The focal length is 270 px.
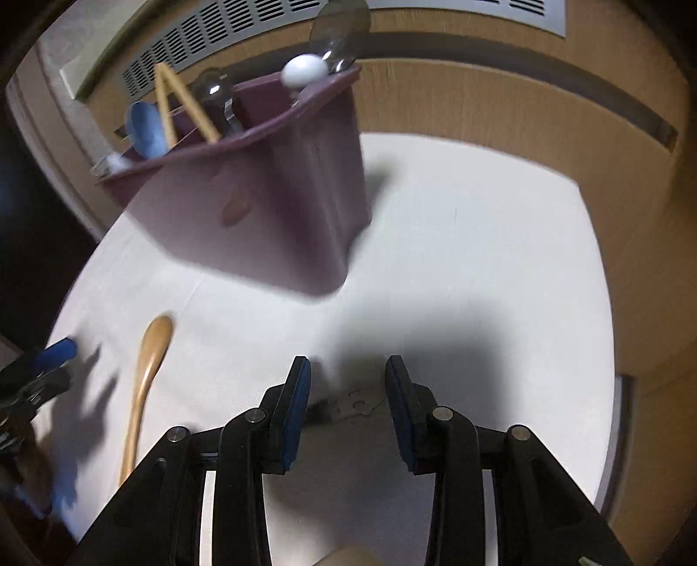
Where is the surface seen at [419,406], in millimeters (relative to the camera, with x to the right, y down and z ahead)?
(25, 38, 84)

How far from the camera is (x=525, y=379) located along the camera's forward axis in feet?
0.361

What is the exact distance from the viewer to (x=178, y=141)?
6.36 inches

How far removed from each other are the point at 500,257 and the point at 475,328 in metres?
0.054

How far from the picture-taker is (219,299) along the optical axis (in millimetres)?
172

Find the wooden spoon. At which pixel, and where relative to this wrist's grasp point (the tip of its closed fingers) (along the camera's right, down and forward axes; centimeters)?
[146,375], offset (-14.5, 2.1, 1.8)

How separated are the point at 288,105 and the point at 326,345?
13.6 centimetres

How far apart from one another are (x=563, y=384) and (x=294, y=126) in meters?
0.169

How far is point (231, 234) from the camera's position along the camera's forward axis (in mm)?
118

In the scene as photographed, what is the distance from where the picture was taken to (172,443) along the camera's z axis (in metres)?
0.060

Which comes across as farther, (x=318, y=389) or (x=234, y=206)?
(x=318, y=389)

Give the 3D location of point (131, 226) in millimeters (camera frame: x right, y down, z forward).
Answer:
(-295, -95, 272)

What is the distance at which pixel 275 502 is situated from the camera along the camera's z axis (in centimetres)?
10.0

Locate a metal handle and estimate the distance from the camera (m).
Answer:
(344,407), 0.121 m

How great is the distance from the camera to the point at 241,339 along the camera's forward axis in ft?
0.498

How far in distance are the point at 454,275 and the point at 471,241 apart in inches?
1.20

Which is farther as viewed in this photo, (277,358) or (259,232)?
(277,358)

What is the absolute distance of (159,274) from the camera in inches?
7.92

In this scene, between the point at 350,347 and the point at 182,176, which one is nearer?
the point at 182,176
